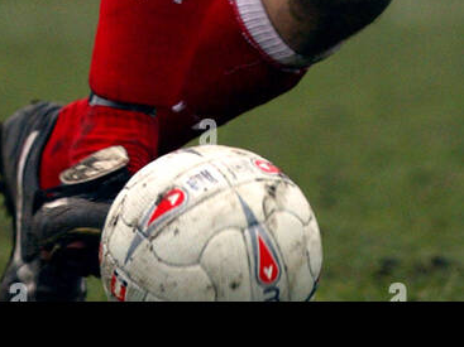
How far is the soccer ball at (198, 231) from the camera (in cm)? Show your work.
Edge pixels: (102, 230), (320, 230)
Real span ≈ 27.8 cm
Span in pixels = 320 - 102 = 218 px
Focal length ≈ 4570 px
Depth = focal length · real span / span in pixels = 4570 · 27.8 / 218 = 582.8 cm
